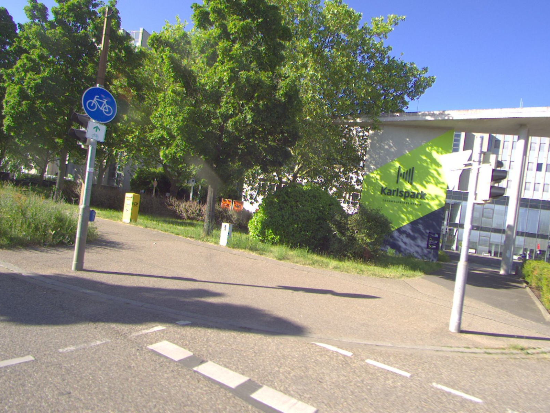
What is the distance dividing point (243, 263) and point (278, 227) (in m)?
5.32

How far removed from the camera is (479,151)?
5.80 m

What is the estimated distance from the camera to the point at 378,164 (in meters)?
21.4

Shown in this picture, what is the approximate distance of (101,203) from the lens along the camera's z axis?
93.5ft

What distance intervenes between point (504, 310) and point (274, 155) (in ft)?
28.1

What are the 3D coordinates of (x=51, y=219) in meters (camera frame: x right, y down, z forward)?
(-5.46, 0.30, 8.36)

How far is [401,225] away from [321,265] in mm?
12345

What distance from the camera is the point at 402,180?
20970 mm

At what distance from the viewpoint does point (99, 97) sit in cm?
614

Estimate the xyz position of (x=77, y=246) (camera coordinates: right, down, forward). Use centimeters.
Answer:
(-476, 92, 821)

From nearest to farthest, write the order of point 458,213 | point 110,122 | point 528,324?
point 110,122
point 528,324
point 458,213

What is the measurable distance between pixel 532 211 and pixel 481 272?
1332 inches

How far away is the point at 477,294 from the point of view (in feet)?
33.2

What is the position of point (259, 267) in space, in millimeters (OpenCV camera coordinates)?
(-397, 1553, 8872)

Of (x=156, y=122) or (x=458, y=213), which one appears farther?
(x=458, y=213)

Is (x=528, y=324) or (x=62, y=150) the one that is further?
(x=62, y=150)

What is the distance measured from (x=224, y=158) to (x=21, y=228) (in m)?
7.41

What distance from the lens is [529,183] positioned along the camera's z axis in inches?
3037

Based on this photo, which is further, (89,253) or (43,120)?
(43,120)

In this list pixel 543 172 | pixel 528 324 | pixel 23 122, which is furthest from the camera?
pixel 543 172

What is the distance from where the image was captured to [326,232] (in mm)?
13661

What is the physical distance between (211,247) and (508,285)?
11.9 metres

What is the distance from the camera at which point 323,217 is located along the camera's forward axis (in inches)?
579
